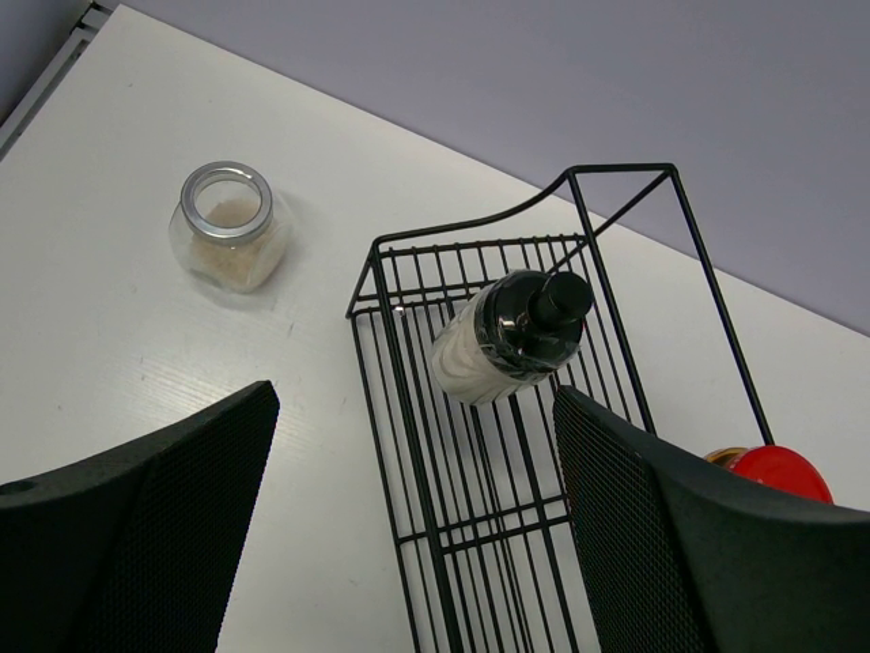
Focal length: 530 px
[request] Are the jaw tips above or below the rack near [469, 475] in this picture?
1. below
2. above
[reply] 2. above
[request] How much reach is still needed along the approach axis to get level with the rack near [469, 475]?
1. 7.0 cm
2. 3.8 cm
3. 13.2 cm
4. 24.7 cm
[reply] 3. 13.2 cm
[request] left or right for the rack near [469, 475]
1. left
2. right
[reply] 2. right
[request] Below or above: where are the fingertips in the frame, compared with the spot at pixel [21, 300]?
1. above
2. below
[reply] 2. below
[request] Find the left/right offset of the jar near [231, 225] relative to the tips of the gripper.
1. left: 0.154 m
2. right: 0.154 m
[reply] 1. left: 0.154 m
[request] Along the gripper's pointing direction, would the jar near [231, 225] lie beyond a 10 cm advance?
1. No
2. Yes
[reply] 2. Yes
